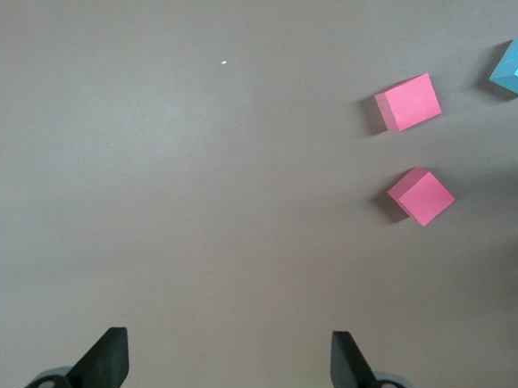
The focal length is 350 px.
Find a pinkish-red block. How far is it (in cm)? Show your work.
Location: (406, 104)
Edge pixels: (400, 83), (416, 123)
Span in the image = sqrt((416 - 400)**2 + (123 - 83)**2) = 43 px
Actual span ~ 6.1 cm
Depth = focal length * actual span / span in the image = 350 * 6.1 / 43 = 49.7 cm
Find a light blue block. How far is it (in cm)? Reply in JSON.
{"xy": [513, 73], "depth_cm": 46.2}
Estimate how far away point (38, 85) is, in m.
0.572
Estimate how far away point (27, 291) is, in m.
0.675
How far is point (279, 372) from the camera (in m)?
0.674
